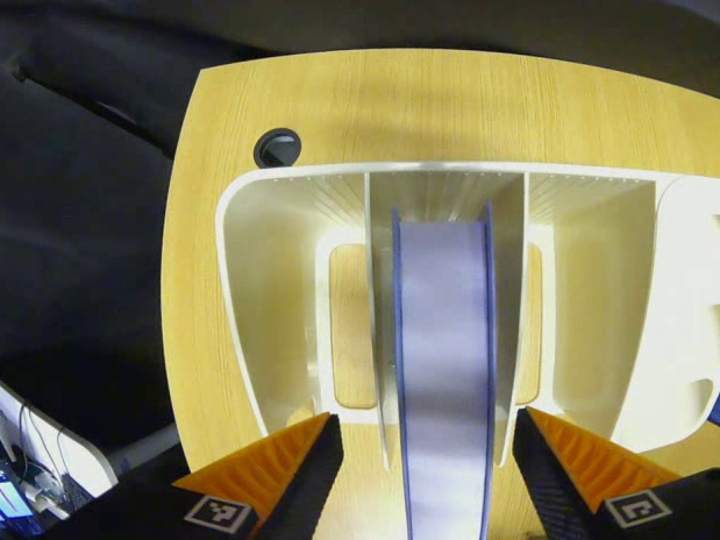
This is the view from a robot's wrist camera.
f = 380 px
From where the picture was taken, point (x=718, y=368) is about seventeen centimetres away.
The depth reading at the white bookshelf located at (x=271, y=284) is twenty-six centimetres.
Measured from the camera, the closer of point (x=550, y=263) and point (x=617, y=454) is point (x=617, y=454).
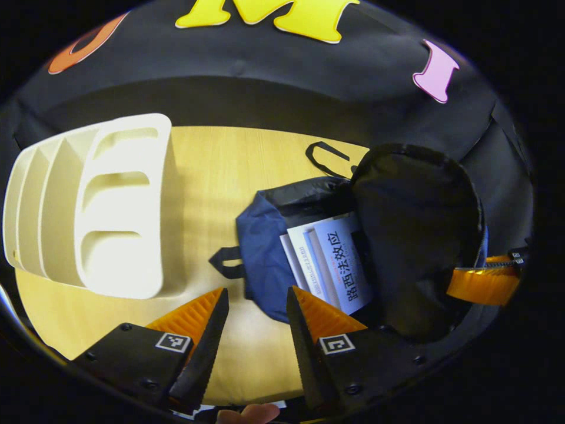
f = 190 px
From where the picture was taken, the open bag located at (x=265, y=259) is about thirty centimetres away.
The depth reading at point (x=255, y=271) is twenty-eight centimetres.
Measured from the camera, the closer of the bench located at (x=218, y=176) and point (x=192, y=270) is point (x=192, y=270).
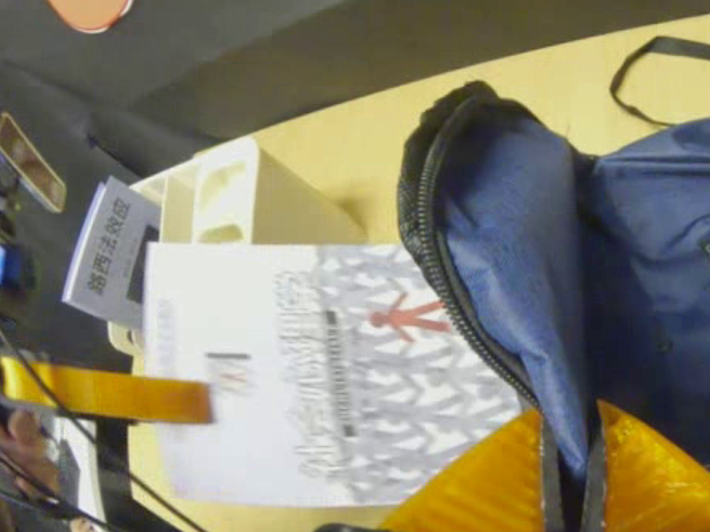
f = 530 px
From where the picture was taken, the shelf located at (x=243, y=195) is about fifty-one centimetres away.
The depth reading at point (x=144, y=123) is ninety-eight centimetres.
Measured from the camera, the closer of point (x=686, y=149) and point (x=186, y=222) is point (x=686, y=149).
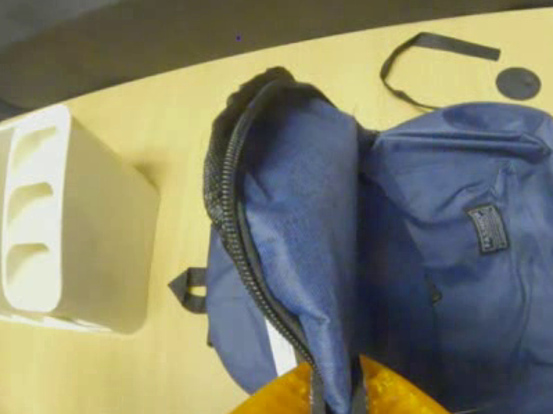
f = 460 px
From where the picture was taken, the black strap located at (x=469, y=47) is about fifty-one centimetres away.
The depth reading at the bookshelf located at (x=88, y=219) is forty-five centimetres.
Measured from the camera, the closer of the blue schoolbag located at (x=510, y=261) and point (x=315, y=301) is point (x=315, y=301).
